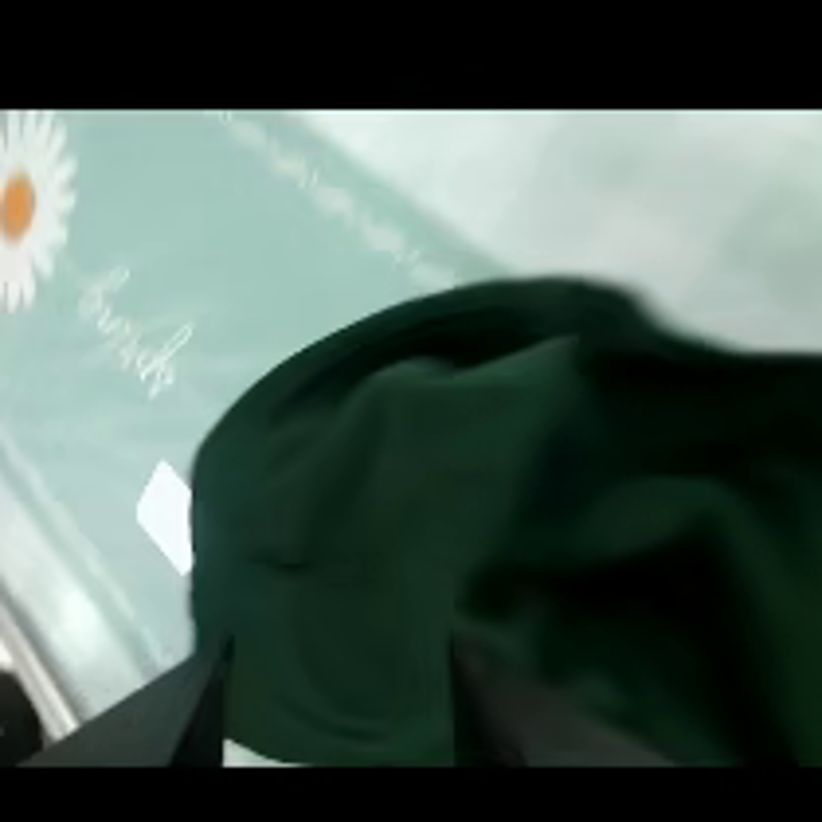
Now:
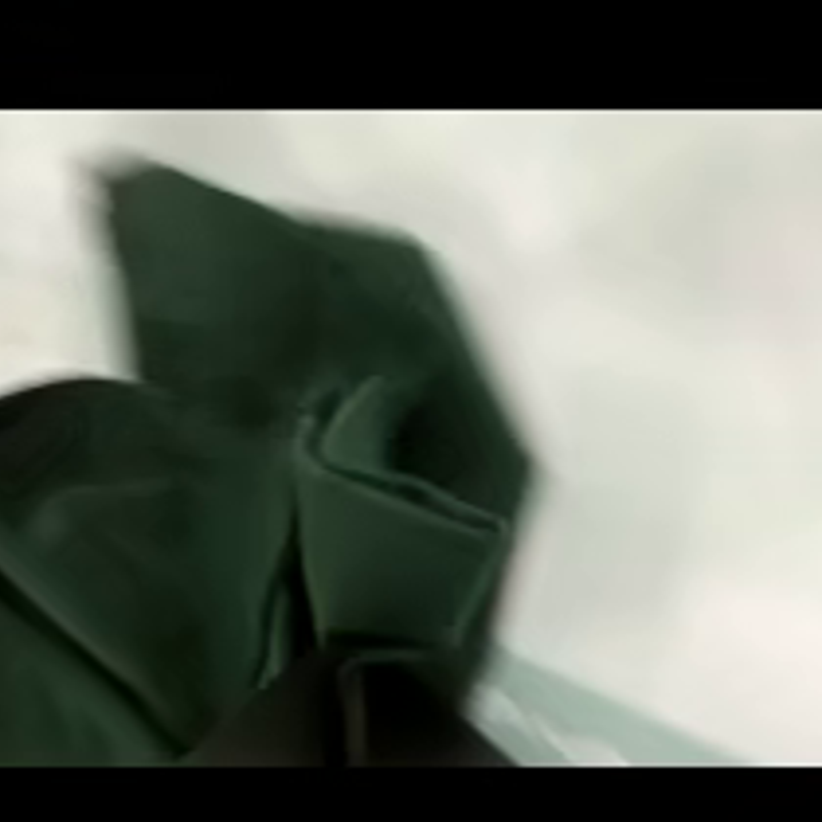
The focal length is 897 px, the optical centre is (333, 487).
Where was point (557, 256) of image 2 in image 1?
out of view
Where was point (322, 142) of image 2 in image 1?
out of view
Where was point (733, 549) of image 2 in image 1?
out of view
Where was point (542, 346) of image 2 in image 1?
out of view
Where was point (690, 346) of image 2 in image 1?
out of view
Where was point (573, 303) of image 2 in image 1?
out of view
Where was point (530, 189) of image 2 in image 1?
out of view
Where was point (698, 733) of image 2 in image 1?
out of view
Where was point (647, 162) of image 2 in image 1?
out of view
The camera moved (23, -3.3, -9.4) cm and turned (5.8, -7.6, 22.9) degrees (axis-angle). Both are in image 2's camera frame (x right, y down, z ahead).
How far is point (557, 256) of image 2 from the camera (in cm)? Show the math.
In image 1: out of view, so can't triangulate
Estimated depth ≈ 21.6 cm
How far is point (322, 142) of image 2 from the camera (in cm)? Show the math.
In image 1: out of view, so can't triangulate
Estimated depth ≈ 26.2 cm
